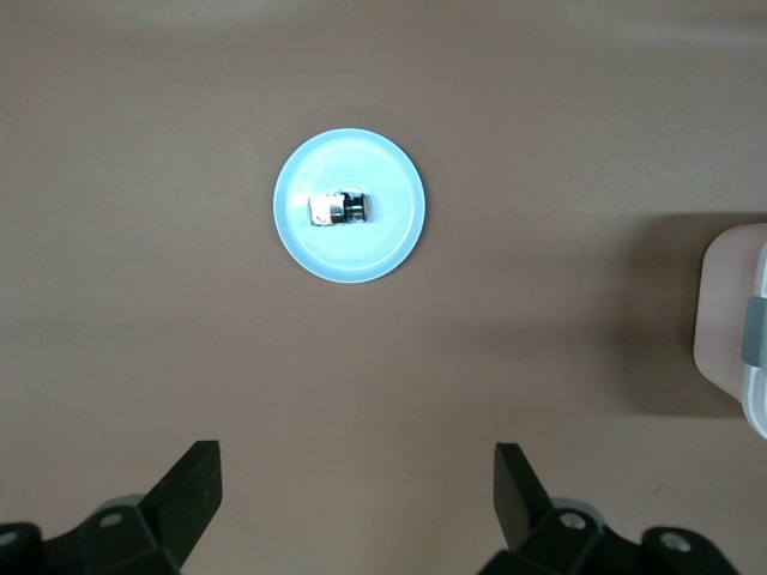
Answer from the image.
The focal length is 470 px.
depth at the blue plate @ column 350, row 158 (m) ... 0.565
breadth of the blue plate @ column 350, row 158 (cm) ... 18.5
